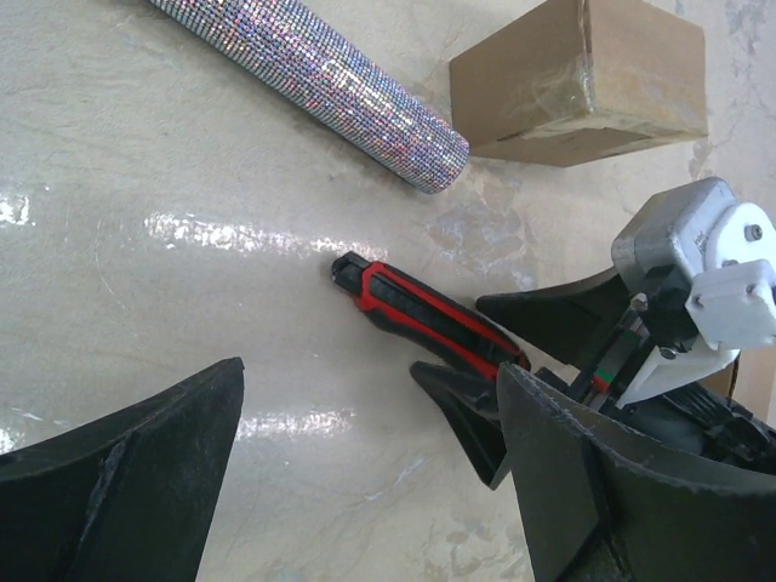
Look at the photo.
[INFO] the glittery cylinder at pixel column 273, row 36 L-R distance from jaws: Left: 4 cm.
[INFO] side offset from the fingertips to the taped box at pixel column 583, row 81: Right: 10 cm.
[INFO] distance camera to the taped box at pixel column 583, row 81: 22 cm.
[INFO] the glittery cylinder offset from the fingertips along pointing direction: 14 cm.
